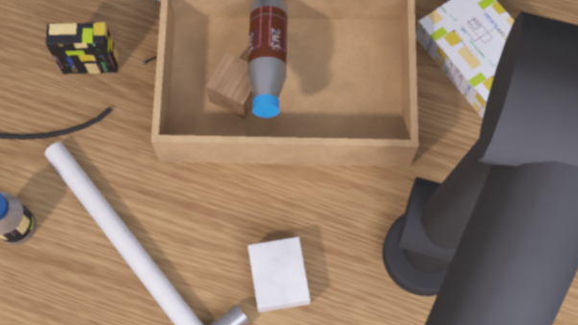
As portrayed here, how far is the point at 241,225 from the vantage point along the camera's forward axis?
3.531 feet

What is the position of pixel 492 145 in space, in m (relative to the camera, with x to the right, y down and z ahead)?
(0.093, -0.008, 0.422)

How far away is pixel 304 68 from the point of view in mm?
1133

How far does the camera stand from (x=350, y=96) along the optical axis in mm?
1122

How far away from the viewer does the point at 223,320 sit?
101.8 centimetres

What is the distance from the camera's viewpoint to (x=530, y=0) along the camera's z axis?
1165 millimetres

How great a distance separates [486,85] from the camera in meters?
1.085

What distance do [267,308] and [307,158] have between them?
18.1 centimetres

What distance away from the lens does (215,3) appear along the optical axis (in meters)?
1.118

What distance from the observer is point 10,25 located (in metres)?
1.154

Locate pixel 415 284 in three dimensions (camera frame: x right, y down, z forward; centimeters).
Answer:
(14.0, 13.5, 102.1)
